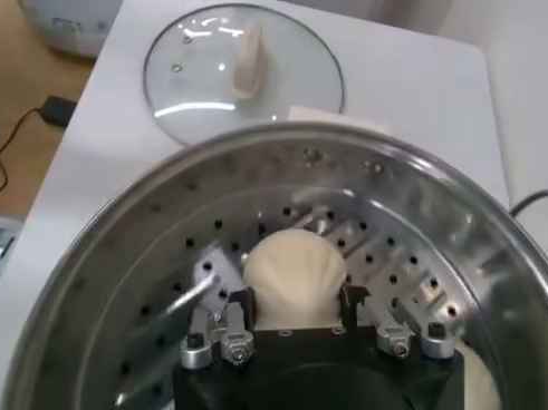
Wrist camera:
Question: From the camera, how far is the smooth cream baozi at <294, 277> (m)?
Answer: 0.235 m

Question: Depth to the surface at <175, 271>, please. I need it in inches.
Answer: 10.0 in

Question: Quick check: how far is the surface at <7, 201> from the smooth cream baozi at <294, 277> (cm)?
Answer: 130.1 cm

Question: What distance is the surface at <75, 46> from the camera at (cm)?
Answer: 143.2 cm

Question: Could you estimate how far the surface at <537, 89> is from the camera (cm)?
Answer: 46.8 cm

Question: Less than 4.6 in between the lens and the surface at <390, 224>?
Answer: nope

